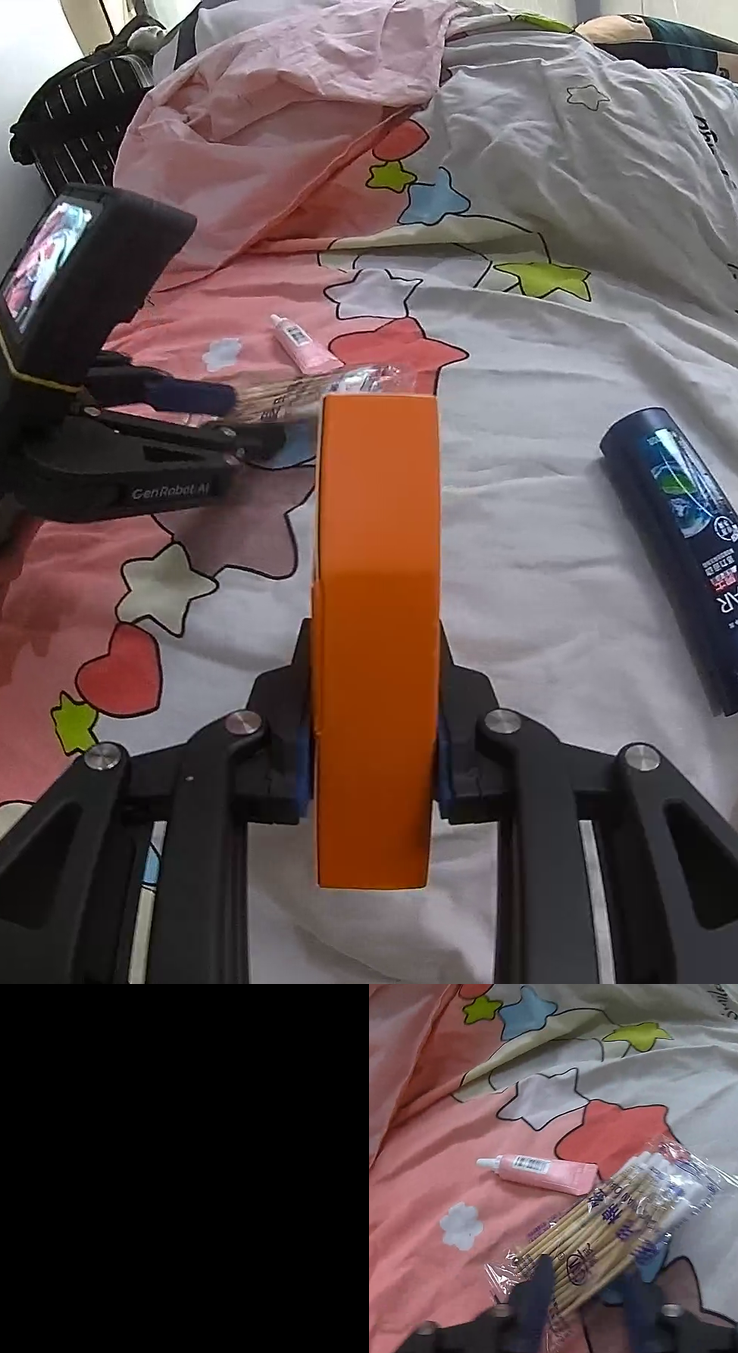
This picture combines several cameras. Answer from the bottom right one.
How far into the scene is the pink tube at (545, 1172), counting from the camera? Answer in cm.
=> Approx. 14.5 cm
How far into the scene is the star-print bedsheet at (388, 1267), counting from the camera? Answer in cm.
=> Approx. 12.8 cm
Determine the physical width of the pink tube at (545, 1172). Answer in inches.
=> Approx. 0.7 in
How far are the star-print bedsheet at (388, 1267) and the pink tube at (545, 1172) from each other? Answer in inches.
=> Approx. 5.0 in
